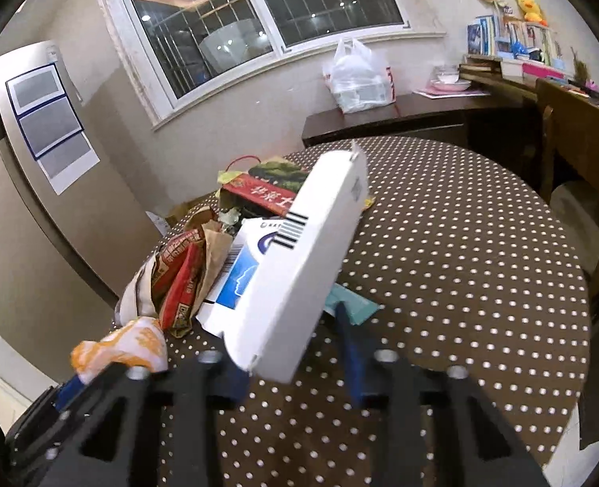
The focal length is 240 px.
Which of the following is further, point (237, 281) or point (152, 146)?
point (152, 146)

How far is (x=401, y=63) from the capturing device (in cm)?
81.1

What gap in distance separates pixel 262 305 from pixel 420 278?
136 mm

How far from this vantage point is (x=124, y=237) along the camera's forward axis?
862mm

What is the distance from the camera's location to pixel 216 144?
3.800 ft

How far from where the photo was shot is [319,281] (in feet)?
0.274

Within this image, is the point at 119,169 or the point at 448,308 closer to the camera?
the point at 448,308

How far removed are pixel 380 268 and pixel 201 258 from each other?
14.6 centimetres

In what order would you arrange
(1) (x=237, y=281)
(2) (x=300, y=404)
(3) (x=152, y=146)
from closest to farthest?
(2) (x=300, y=404), (1) (x=237, y=281), (3) (x=152, y=146)

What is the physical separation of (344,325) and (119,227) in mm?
1094

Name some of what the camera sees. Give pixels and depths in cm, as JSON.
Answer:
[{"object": "red packet", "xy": [179, 277], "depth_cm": 18.5}]

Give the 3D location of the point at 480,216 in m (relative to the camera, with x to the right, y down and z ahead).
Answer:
(0.168, -0.026, 0.181)

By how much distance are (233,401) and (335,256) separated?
62mm

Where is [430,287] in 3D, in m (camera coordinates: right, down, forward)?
(0.093, 0.031, 0.154)

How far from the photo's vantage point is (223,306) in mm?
183

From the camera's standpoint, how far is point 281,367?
2.90 inches

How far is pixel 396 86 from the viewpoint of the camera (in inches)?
34.96

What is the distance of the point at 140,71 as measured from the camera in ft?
2.801
